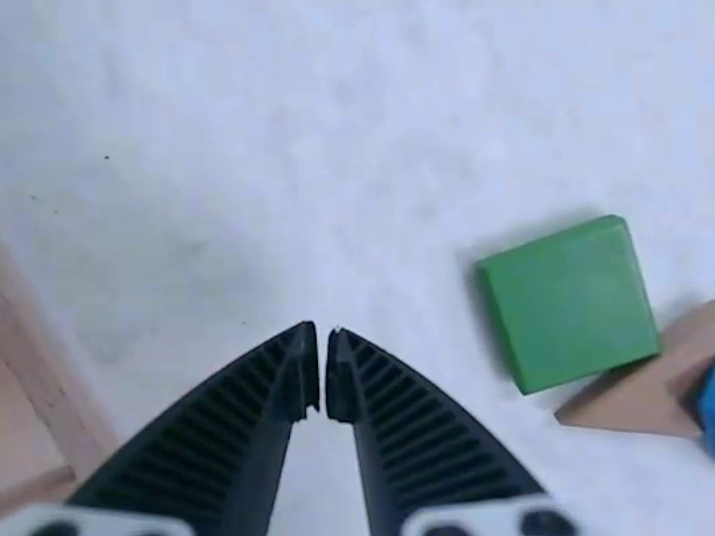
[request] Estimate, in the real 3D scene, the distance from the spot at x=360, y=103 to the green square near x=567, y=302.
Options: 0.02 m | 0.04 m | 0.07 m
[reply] 0.07 m
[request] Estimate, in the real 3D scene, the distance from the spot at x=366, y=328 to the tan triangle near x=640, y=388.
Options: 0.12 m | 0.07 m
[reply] 0.07 m
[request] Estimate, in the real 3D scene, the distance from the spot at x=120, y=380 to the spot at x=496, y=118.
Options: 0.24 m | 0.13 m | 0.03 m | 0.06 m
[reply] 0.13 m
